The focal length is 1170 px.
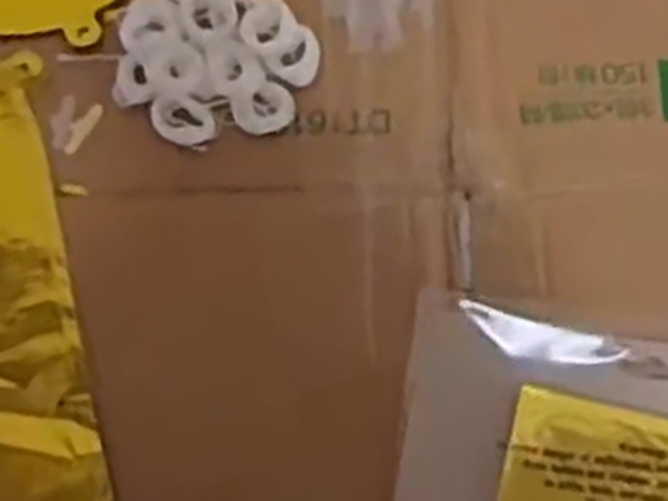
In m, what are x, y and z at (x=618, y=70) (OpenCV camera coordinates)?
(0.130, -0.083, 0.529)

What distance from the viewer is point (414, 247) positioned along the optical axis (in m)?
0.511

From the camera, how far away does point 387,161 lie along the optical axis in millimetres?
527

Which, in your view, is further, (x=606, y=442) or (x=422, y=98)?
(x=422, y=98)

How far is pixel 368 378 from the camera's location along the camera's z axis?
0.491 meters

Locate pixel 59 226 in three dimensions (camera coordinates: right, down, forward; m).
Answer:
(-0.119, -0.010, 0.530)

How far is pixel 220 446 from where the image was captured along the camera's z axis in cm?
48.7

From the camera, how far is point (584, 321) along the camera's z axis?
486 millimetres

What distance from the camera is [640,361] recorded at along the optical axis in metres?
0.476

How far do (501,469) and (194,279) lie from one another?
0.516ft

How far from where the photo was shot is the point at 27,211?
1.748 ft

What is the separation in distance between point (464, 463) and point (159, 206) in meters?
0.179

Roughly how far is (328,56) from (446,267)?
0.117 m

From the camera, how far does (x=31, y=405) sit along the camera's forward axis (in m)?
0.498

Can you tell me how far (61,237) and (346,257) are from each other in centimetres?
12.5

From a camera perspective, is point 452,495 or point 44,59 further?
point 44,59

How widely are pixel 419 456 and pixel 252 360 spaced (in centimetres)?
8.4

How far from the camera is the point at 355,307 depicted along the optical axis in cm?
50.4

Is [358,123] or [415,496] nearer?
[415,496]

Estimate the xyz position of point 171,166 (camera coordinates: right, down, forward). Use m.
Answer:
(-0.072, -0.037, 0.535)

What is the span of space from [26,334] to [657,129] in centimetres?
29.0
